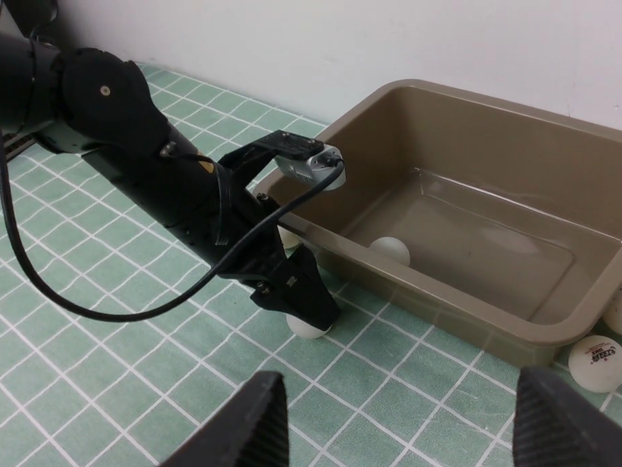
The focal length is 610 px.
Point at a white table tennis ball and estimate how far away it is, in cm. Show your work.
Position in the image: (599, 358)
Edge pixels: (578, 384), (618, 344)
Apparent span = √((618 - 578)² + (384 - 344)²) = 57 px
Actual span ≈ 3.9 cm
Distance = focal length × actual span / apparent span = 610 × 3.9 / 57 = 41.7 cm
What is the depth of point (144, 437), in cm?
48.0
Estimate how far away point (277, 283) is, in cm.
44.8
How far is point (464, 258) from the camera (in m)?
0.564
